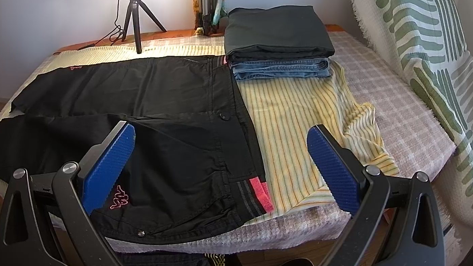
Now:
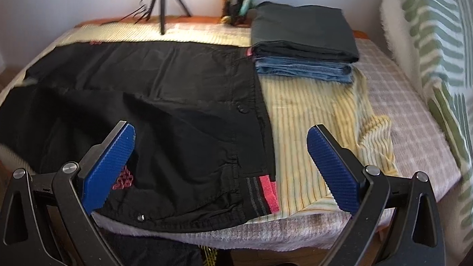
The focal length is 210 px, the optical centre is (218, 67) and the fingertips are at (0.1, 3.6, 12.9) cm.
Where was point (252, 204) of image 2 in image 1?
[246, 206]
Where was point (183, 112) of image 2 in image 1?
[166, 126]
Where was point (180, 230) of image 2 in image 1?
[180, 240]
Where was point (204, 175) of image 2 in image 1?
[195, 185]
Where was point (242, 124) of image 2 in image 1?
[225, 131]
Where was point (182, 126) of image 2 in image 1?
[166, 141]
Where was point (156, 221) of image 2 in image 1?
[156, 234]
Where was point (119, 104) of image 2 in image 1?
[104, 127]
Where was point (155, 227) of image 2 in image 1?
[155, 240]
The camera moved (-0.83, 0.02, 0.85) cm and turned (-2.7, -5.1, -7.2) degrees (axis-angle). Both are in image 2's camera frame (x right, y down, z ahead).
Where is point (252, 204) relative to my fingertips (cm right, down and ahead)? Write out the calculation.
Same point in image 1: (246, 206)
Lens distortion: too large to triangulate
Depth by eye ~ 20.3 cm
Right of the camera ~ 3.9 cm
Down from the camera ~ 15.9 cm
From the fingertips = (right, down, depth) - fingertips = (3.9, 15.9, 20.3) - (0.1, 3.6, 12.9) = (3.8, 12.3, 7.4) cm
Between the fingers? no
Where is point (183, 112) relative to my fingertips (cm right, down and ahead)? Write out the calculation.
Same point in image 1: (166, 126)
Lens distortion: small
Corrected for the turn = (166, 126) rotated by (2.7, 5.1, 7.2) degrees = (180, 109)
Parallax in x = 180 - 183 = -3 px, too small to triangulate
Depth by eye ~ 31.1 cm
Right of the camera ~ -5.3 cm
Down from the camera ~ 6.8 cm
From the fingertips = (right, down, depth) - fingertips = (-5.3, 6.8, 31.1) - (0.1, 3.6, 12.9) = (-5.4, 3.2, 18.2) cm
Between the fingers? no
